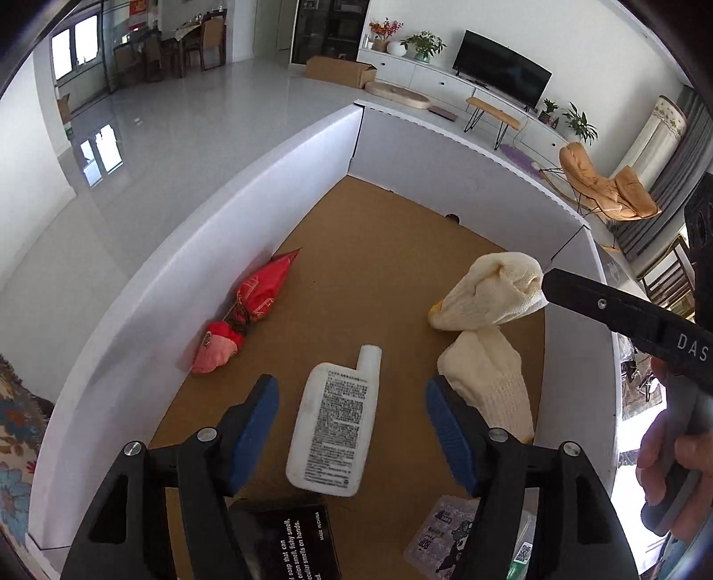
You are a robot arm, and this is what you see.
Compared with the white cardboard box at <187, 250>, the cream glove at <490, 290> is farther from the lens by 2.7 cm.
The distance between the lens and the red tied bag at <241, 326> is 18.2 cm.
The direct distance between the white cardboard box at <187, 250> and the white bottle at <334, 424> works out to 13.1 cm.
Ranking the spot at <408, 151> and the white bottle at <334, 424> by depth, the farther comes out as the spot at <408, 151>.
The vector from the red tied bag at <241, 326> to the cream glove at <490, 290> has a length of 16.8 cm.
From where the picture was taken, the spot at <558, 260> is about 24.7 cm away.
